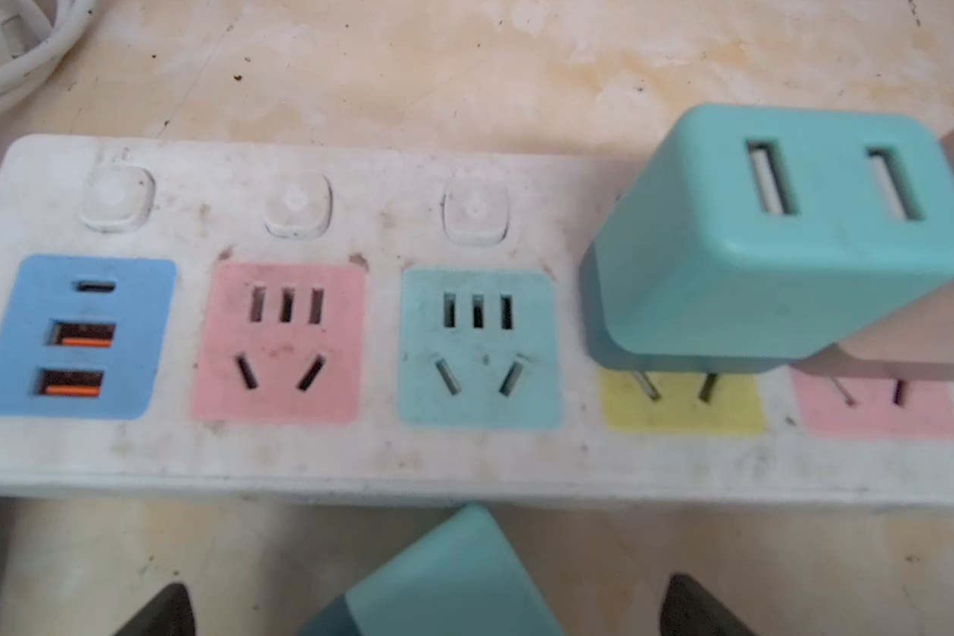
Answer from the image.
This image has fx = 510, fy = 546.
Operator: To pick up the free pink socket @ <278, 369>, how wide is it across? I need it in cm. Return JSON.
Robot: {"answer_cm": 3.4}
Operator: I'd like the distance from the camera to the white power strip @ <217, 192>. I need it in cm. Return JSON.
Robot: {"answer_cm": 12.0}
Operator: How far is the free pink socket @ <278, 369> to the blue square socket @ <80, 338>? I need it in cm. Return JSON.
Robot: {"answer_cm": 4.5}
